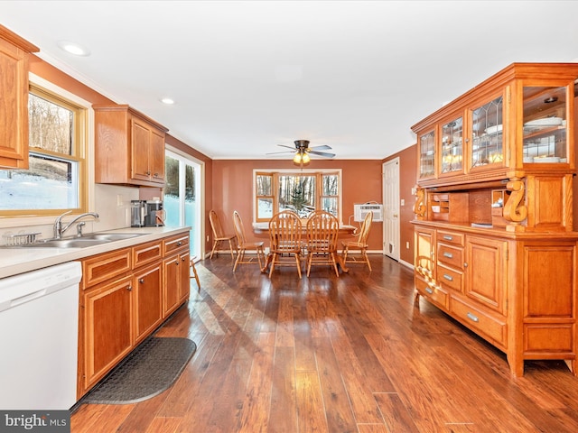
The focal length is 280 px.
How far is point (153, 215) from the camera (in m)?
3.246
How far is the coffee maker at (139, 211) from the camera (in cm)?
317.0
